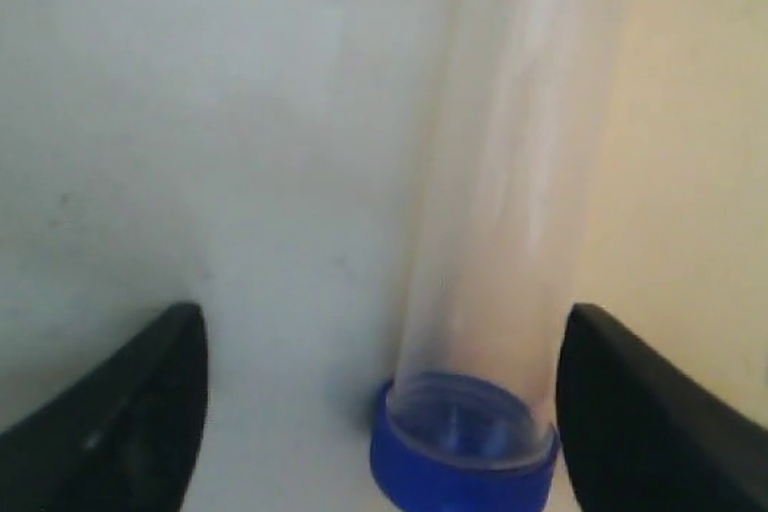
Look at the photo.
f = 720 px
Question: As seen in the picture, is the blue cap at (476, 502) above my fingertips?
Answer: No.

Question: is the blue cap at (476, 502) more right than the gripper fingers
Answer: Yes.

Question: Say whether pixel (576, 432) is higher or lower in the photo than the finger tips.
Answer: Lower.

